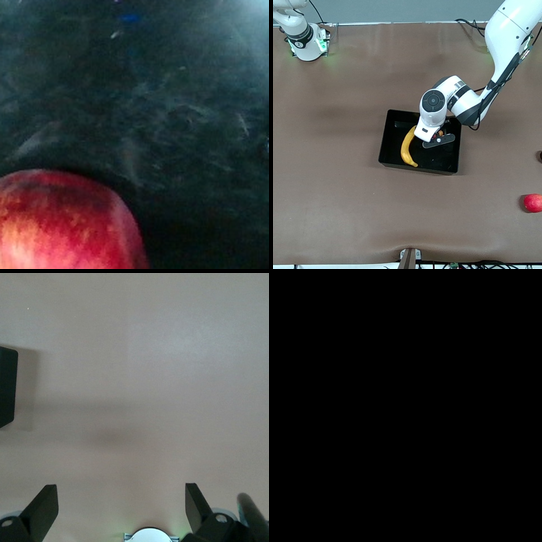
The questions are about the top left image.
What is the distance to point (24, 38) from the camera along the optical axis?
0.174 meters

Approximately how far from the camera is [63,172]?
0.181 meters

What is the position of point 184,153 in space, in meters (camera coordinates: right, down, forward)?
(0.017, 0.006, 0.182)

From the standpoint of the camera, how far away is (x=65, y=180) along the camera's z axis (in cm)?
16.4

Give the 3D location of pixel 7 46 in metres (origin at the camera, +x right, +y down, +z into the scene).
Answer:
(-0.043, -0.030, 0.175)

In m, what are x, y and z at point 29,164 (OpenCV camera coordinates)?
(-0.038, 0.011, 0.185)

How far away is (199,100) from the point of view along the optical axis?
17.8 centimetres

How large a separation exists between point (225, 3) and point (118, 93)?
45 millimetres

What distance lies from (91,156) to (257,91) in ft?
0.197

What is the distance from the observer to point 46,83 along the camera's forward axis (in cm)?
17.8

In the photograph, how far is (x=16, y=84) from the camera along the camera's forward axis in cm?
17.8

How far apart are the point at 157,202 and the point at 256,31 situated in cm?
6.6

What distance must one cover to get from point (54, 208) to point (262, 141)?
0.078 metres

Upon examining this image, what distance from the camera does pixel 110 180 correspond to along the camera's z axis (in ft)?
0.607

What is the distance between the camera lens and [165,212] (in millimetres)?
187

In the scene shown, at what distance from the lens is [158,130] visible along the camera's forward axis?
0.180 meters
